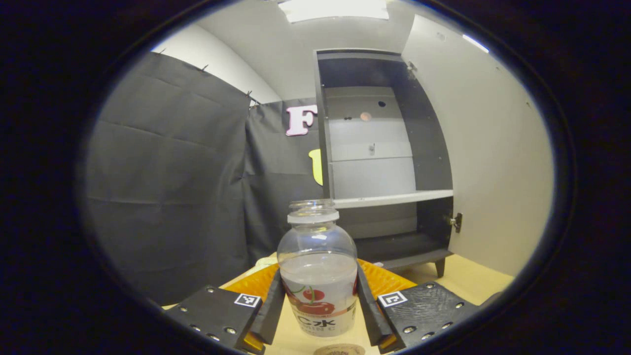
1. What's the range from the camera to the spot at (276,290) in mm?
approx. 85 mm
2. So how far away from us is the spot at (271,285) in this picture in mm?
approx. 88 mm
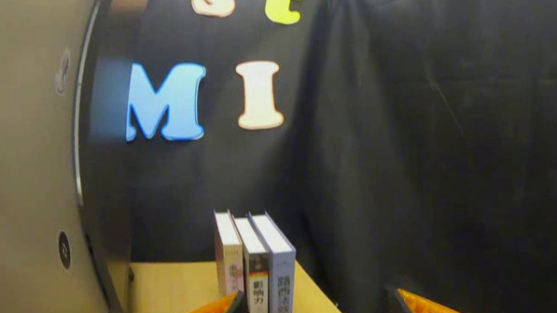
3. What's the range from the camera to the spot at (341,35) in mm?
approx. 1277 mm
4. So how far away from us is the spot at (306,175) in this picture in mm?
approx. 1242 mm
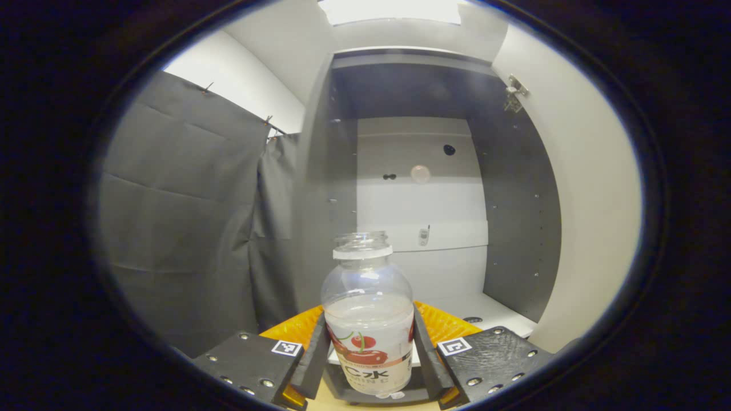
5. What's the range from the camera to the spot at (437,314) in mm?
approx. 96 mm
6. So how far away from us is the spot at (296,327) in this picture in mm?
approx. 88 mm
